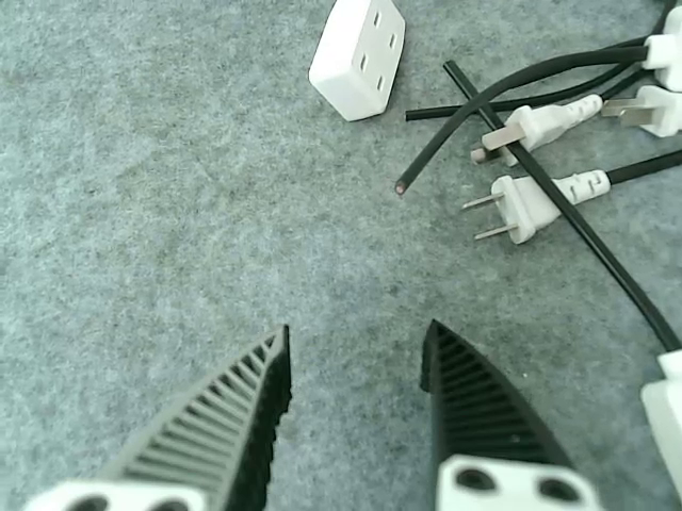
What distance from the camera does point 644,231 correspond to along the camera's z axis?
14.8 cm

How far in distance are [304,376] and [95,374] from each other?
0.07 m

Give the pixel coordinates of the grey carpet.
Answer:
(161, 213)

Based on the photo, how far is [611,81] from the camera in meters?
0.16

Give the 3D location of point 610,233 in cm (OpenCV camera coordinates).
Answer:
(8.5, -0.5, 14.9)

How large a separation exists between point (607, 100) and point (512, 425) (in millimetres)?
122

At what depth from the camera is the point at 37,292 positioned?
160 millimetres

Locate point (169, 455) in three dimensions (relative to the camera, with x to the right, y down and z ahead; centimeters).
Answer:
(-2.6, 3.3, 7.9)

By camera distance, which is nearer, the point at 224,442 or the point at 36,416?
the point at 224,442

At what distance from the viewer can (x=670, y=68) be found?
5.52 inches

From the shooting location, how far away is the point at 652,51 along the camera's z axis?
0.457 feet

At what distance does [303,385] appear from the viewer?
0.486ft

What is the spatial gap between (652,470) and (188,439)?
0.434ft

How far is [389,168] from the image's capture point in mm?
162

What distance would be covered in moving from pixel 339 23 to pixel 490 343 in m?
0.11

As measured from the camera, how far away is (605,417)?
0.463 ft

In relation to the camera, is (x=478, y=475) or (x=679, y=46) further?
(x=679, y=46)

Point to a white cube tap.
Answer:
(359, 55)
